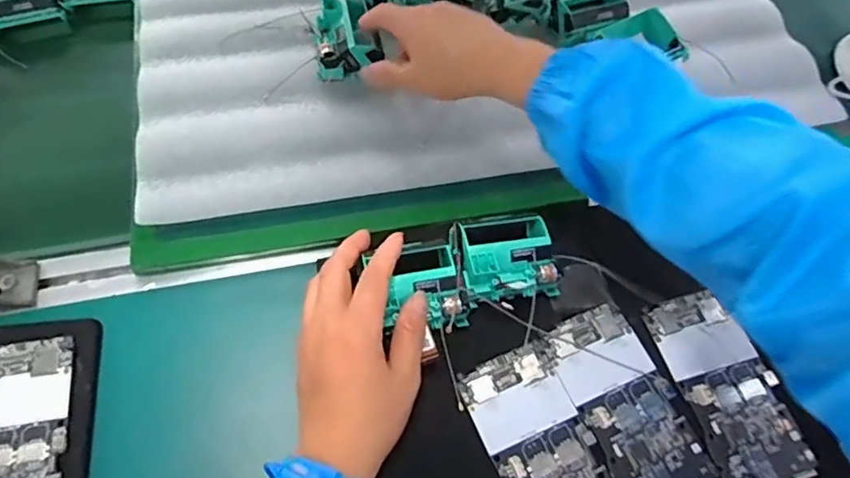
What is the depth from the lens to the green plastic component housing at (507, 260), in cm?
41.2
